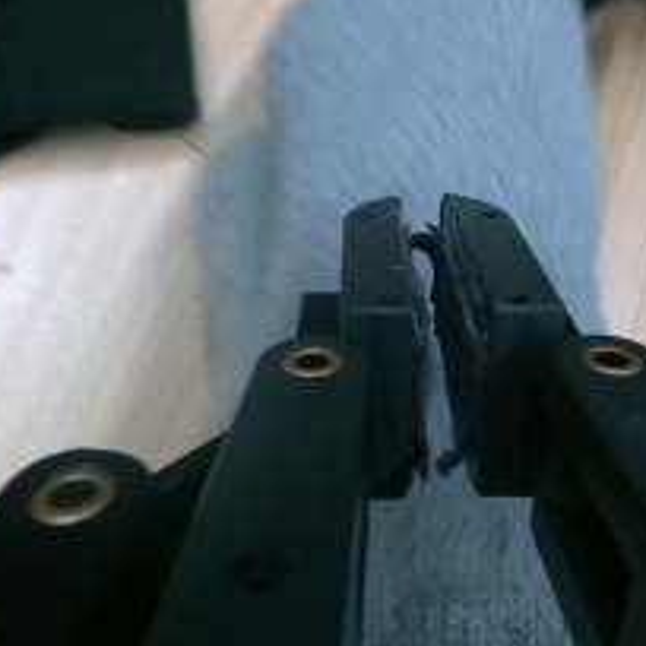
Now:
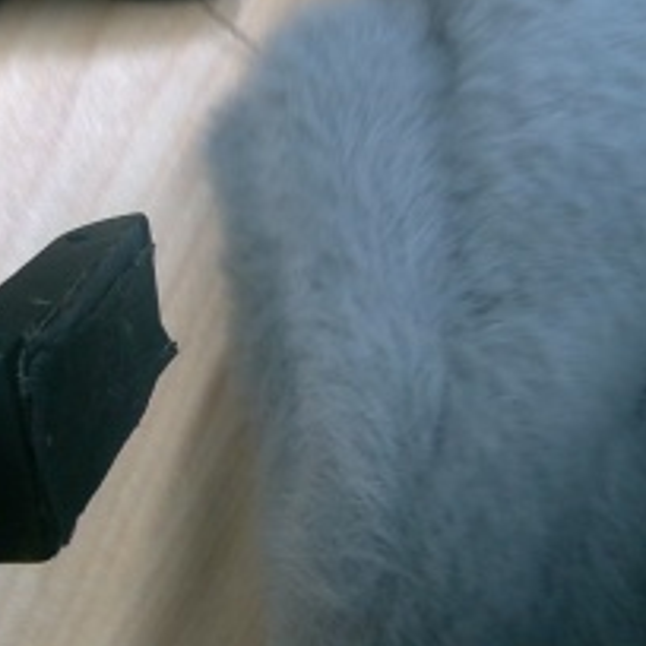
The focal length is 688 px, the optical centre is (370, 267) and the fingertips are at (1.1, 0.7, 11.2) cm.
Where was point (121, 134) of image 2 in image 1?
[126, 220]
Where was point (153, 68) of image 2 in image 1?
[148, 177]
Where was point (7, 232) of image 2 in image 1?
[47, 284]
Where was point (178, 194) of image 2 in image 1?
[161, 257]
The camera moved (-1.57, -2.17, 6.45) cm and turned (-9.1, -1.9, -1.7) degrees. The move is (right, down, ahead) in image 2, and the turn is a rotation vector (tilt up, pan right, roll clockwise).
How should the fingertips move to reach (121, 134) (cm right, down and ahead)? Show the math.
Same point in image 1: (126, 220)
Lens distortion: small
With the camera's turn undone = (126, 220) rotated by (9.1, 1.9, 1.7) degrees = (149, 102)
Shift in y = 102 − 134 = -32 px
Pixels from centre = 102 − 267 = -165 px
Depth = (focal length × move down − pixels from centre × move ahead) / shift = (688 × (-2.17) − (-165) × 6.45) / (-32) = (-1492.96 − (-1064.25)) / (-32) = -428.71 / (-32) = 13.4 cm
Right of the camera = (x − centre x) × depth / focal length = (121 − 370) × 13.4 / 688 = -4.8 cm
Down from the camera = (y − centre y) × depth / focal length = (134 − 267) × 13.4 / 688 = -2.6 cm
From the fingertips = (right, down, depth) − fingertips = (-4.8, -2.6, 13.4) − (1.1, 0.7, 11.2) = (-5.9, -3.3, 2.2) cm
Would closing now pinch that exact spot? no
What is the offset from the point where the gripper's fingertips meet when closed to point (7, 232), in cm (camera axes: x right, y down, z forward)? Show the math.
Same point in image 1: (47, 284)
Lens distortion: small
With the camera's turn undone = (47, 284) rotated by (9.1, 1.9, 1.7) degrees = (73, 165)
Shift in y = 165 − 232 = -67 px
Pixels from centre = 165 − 267 = -102 px
Depth = (focal length × move down − pixels from centre × move ahead) / shift = (688 × (-2.17) − (-102) × 6.45) / (-67) = (-1492.96 − (-657.9)) / (-67) = -835.06 / (-67) = 12.5 cm
Right of the camera = (x − centre x) × depth / focal length = (7 − 370) × 12.5 / 688 = -6.6 cm
Down from the camera = (y − centre y) × depth / focal length = (232 − 267) × 12.5 / 688 = -0.6 cm
From the fingertips = (right, down, depth) − fingertips = (-6.6, -0.6, 12.5) − (1.1, 0.7, 11.2) = (-7.7, -1.3, 1.3) cm
Would closing now pinch that exact spot? no
